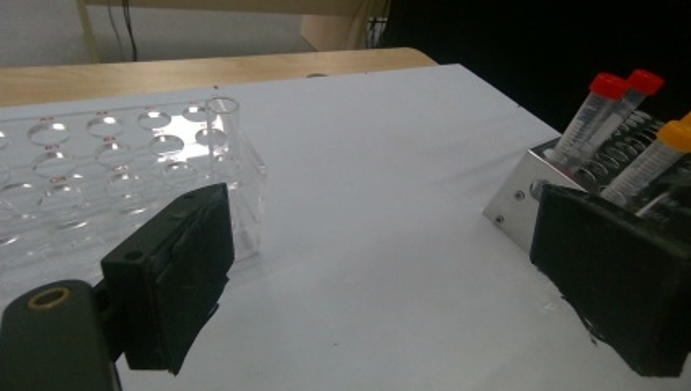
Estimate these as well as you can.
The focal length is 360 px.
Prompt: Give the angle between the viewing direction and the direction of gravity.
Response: Approximately 47°.

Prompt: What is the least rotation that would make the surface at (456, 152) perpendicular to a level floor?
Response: Approximately 90°.

